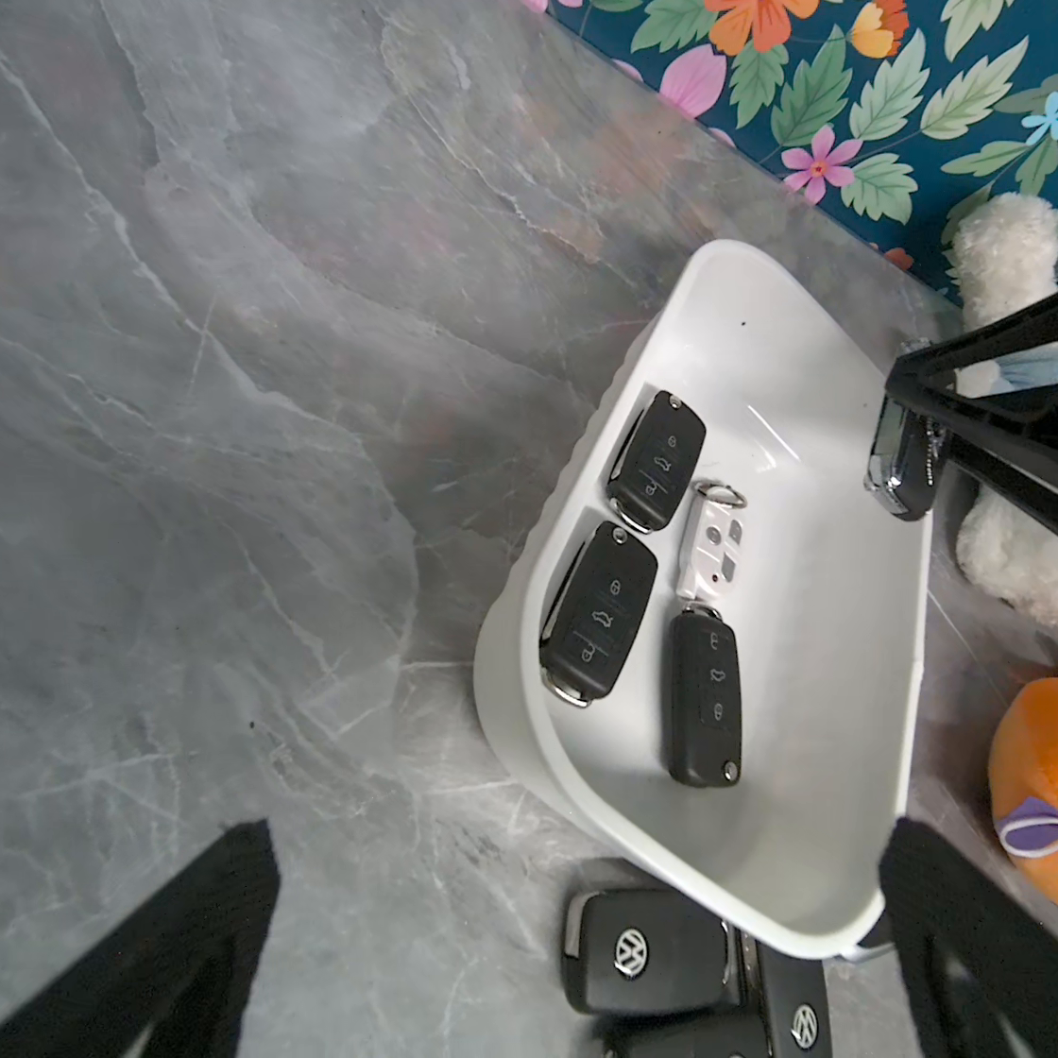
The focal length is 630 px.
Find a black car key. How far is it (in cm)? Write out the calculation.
Location: (700, 646)
Opposite edges: (664, 695), (740, 695)
Size in the image = 740 - 664 = 76 px
Real size ≈ 3.3 cm
Depth = focal length · real size / size in the image = 630 · 3.3 / 76 = 27.4 cm
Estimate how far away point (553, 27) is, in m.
0.378
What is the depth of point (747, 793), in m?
0.267
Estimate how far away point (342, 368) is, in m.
0.237
